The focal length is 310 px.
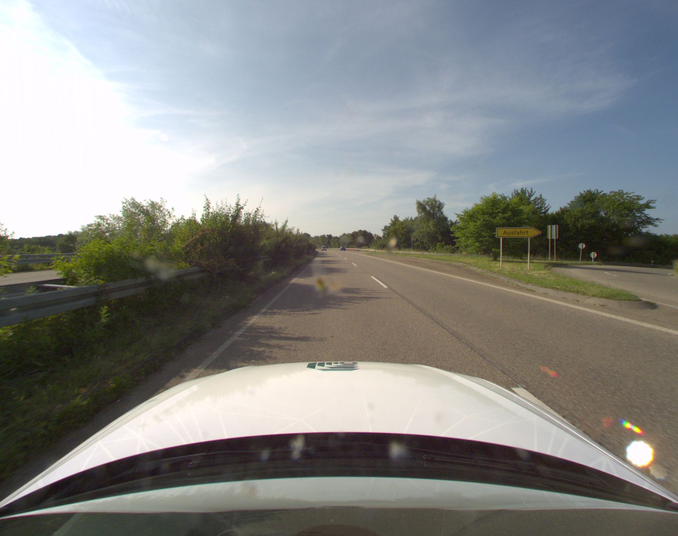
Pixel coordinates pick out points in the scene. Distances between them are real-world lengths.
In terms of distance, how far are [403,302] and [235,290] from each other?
482 cm

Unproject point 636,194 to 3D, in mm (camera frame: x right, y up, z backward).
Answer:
(46714, 11636, -49797)

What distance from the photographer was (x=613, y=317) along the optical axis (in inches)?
251

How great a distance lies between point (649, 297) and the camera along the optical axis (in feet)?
29.7

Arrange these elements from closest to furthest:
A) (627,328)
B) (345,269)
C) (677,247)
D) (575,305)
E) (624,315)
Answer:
(627,328), (624,315), (575,305), (345,269), (677,247)

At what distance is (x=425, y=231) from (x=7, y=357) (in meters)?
58.6

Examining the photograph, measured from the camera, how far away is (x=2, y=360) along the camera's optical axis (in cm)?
312

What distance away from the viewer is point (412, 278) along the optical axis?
13.6 metres

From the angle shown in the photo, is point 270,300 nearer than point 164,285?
No

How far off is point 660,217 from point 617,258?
34.4ft

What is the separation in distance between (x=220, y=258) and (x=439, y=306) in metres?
5.99

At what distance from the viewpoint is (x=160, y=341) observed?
4.43m

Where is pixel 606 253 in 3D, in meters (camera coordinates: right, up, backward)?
(39.98, 2.35, -47.98)

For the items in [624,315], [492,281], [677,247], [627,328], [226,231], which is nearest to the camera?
[627,328]

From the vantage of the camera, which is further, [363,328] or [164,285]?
[164,285]

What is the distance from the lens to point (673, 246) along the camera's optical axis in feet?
172

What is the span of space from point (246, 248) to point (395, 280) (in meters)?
6.22

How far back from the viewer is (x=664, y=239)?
52804mm

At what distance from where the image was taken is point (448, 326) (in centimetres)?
583

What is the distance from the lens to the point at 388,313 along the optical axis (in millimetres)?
6916

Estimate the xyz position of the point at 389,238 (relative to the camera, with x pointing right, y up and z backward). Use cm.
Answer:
(1123, 675, -7034)

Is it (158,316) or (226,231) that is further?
(226,231)

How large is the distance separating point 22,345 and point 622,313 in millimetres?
9879
